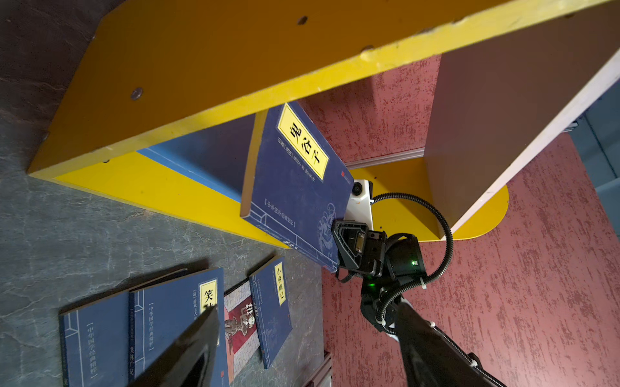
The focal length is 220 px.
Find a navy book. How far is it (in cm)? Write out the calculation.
Pixel: (298, 180)
Edge pixels: (287, 245), (309, 118)
Size in pixels = √((309 − 287)² + (245 − 118)²) = 129 px
Real size ≈ 12.2 cm
Depth = focal length × real size / size in pixels = 220 × 12.2 / 129 = 20.8 cm
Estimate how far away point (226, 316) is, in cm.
38.7
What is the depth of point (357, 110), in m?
0.694
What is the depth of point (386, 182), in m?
0.577
